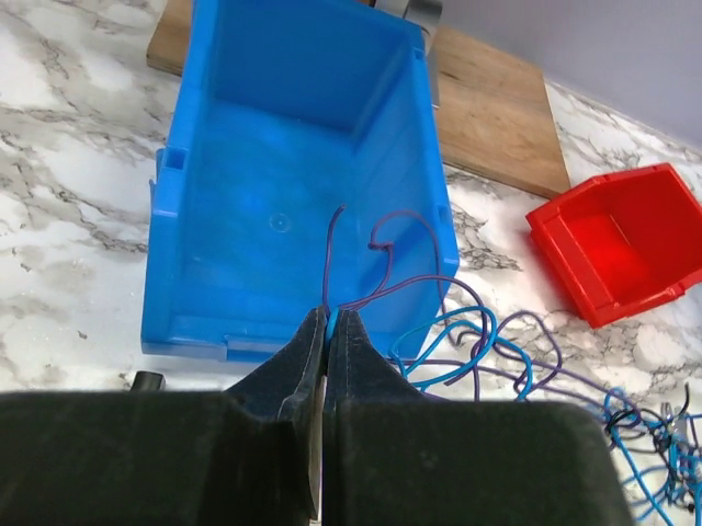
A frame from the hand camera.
Depth reading at pixel (627, 176)? (Unit: cm) Leave out the unit.
=> 40.3
What is the direct line distance between pixel (647, 261) and pixel (265, 221)? (Unit: cm) Leave out the unit.
=> 42.2
Depth estimate for pixel (265, 221), please. (Unit: cm) Leave out the unit.
=> 32.2
Give the depth of pixel (272, 225) relative to the camera. (Unit: cm) Leave out the unit.
=> 32.2
From the camera, how far is pixel (647, 261)? (Unit: cm) Leave out the unit.
=> 47.3
what depth is pixel (624, 351) at
(Unit: cm) Leave out the unit.
=> 41.0
